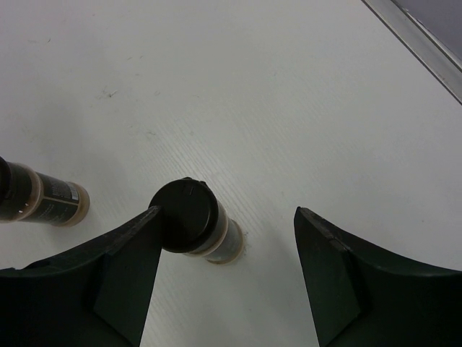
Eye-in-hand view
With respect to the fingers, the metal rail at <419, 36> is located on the right.
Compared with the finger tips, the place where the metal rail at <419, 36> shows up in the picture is higher.
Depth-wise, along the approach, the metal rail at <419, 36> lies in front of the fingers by 228 mm.
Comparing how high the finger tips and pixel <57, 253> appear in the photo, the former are higher.
